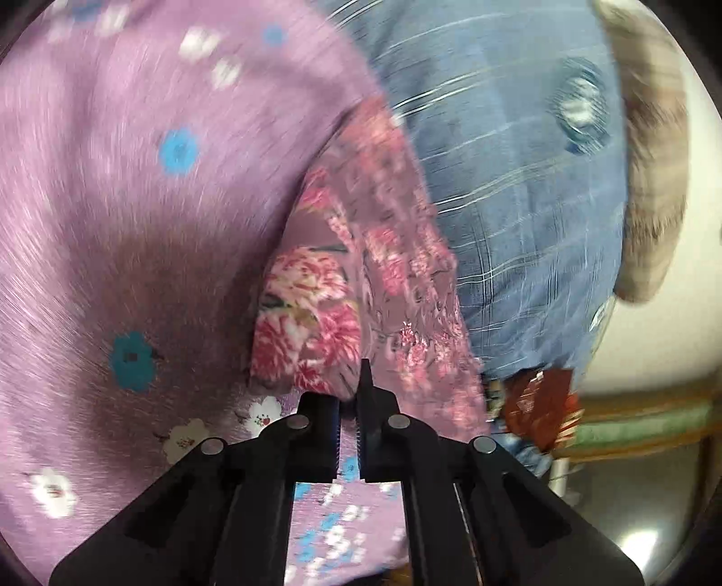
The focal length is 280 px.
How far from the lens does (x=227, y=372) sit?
0.403ft

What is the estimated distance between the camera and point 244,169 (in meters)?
0.137

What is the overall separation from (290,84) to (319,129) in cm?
4.4

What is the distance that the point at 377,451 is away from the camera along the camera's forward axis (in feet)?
0.241

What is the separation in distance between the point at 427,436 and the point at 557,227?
0.508 meters

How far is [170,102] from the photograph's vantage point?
9.3cm

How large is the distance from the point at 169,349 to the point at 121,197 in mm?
71

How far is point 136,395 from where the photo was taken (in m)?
0.083

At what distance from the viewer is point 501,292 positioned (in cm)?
48.9

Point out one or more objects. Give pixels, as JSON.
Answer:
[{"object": "pink floral garment", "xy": [361, 279]}]

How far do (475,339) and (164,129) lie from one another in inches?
25.63

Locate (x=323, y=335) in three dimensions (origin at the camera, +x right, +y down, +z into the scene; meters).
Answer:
(-0.010, 0.013, 0.099)

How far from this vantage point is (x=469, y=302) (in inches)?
20.01

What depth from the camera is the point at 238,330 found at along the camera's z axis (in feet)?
0.428

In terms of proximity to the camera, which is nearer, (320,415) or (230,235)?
(320,415)

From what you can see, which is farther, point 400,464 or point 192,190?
point 192,190

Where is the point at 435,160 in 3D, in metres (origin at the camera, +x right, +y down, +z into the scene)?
(0.112, -0.181, 0.322)

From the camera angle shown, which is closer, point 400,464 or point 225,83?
point 400,464
